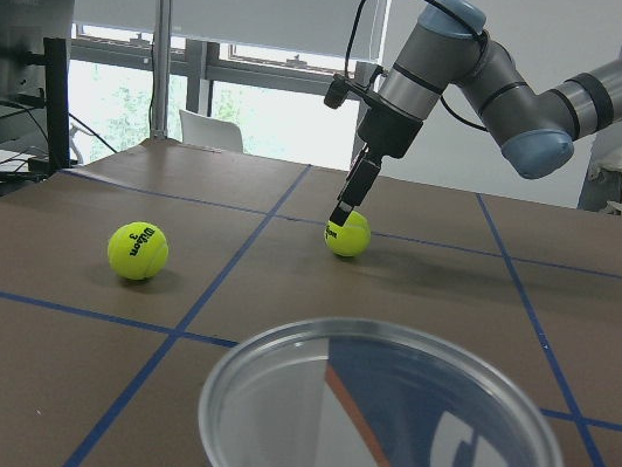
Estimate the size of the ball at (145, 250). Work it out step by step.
Physical size ≈ 6.7 cm
Opposite edges: (108, 250), (167, 250)
Size in the image = 167 - 108 = 59 px
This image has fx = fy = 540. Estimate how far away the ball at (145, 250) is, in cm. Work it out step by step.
Depth = focal length · physical size / size in the image = 540 · 6.7 / 59 = 61.3 cm
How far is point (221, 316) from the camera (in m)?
0.60
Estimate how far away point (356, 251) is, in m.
0.78
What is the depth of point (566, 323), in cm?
69.4
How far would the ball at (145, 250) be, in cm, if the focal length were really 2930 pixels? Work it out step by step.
Depth = focal length · physical size / size in the image = 2930 · 6.7 / 59 = 332.7 cm
